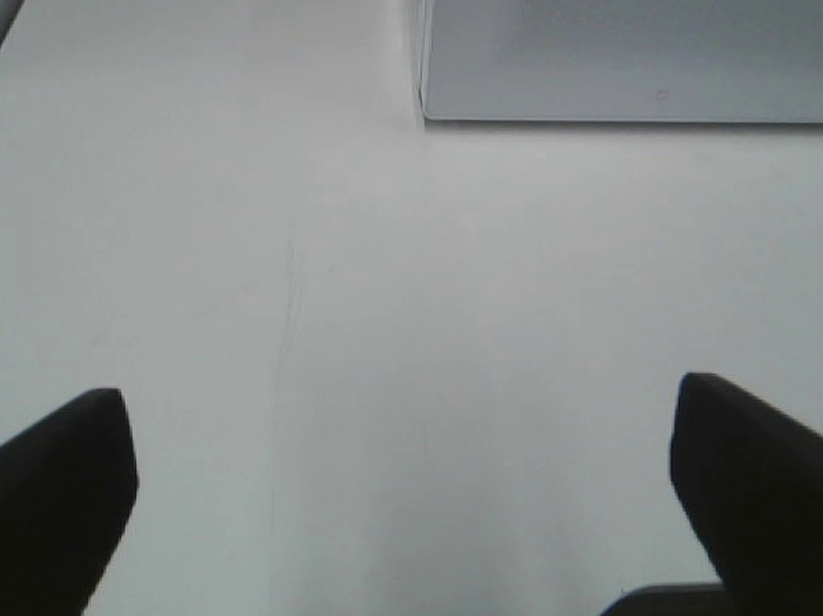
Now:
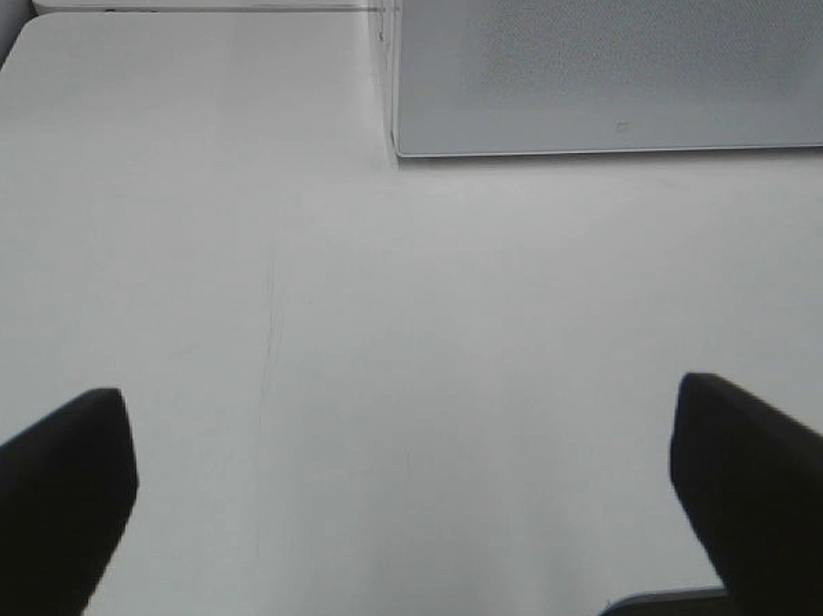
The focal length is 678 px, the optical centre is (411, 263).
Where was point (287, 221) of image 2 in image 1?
[307, 179]
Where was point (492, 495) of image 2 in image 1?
[508, 473]
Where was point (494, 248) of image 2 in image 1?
[520, 217]
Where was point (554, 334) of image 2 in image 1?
[579, 310]
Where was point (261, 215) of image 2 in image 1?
[281, 172]
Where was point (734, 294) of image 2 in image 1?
[770, 276]
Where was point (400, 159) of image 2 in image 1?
[427, 120]
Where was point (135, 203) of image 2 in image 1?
[153, 154]
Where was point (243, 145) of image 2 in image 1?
[264, 98]
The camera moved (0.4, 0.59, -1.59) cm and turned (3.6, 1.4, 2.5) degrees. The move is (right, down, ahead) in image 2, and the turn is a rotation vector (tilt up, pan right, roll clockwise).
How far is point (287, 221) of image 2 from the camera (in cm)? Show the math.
Match in image 1: (307, 179)
Lens distortion: small
With the camera's turn undone = (307, 179) rotated by (-3.6, -1.4, -2.5) degrees = (288, 227)
Parallax in y = 227 − 221 = 6 px, too small to triangulate
Estimated depth ≈ 52.4 cm
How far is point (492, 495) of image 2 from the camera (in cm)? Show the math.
Match in image 1: (508, 473)
Lens distortion: small
With the camera's turn undone = (508, 473) rotated by (-3.6, -1.4, -2.5) degrees = (503, 516)
Parallax in y = 516 − 495 = 21 px
Pixels from centre = 516 − 263 = 253 px
Depth = (focal length × move down − pixels from centre × move ahead) / parallax = (678 × 0.59 − 253 × (-1.59)) / 21 = (400.02 − (-402.27)) / 21 = 802.29 / 21 = 38.2 cm
